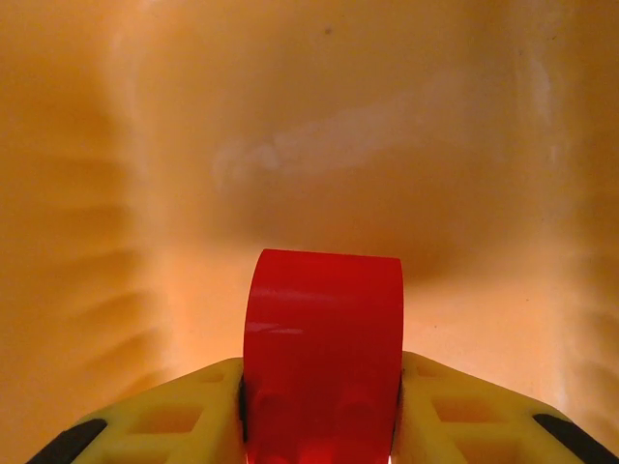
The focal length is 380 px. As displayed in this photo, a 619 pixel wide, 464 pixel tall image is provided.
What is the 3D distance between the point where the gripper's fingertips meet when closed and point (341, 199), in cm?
5.2

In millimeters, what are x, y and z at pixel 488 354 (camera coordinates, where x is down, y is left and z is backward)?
(37, -54, -114)

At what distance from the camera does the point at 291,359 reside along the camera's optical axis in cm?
7.4

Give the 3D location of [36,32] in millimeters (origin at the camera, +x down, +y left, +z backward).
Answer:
(-52, 72, -98)

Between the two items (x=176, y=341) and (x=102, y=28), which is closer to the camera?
(x=102, y=28)

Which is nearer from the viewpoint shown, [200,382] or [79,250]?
[200,382]

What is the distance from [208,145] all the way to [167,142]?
0.014m

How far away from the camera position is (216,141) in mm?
124

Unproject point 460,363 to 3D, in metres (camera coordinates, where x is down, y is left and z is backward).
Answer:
(0.041, -0.046, -0.116)

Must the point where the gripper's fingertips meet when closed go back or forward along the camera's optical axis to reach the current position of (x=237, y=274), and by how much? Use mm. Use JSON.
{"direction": "forward", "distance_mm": 35}

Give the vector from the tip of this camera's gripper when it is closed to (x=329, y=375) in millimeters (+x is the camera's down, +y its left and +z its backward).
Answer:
(-8, -2, 20)

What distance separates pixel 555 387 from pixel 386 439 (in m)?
0.066

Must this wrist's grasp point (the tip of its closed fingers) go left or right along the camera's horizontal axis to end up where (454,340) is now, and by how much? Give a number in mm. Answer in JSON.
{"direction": "right", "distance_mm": 42}

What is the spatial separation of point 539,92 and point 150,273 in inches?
5.18

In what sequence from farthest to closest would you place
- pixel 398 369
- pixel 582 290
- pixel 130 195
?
pixel 130 195 → pixel 582 290 → pixel 398 369

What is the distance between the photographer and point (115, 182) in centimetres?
12.5

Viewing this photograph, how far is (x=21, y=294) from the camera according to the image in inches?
3.95

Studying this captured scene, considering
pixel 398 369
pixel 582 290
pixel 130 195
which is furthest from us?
pixel 130 195

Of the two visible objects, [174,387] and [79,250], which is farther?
[79,250]

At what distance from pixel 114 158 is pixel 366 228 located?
3.37 inches

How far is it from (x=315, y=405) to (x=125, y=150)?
102 millimetres

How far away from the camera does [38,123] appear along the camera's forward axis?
104 millimetres

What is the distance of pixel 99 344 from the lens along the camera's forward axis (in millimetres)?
120

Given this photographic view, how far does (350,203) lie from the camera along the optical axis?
117 millimetres

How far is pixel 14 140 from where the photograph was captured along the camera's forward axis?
0.099 metres

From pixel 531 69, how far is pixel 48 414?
16.1 centimetres

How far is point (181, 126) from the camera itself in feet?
0.409
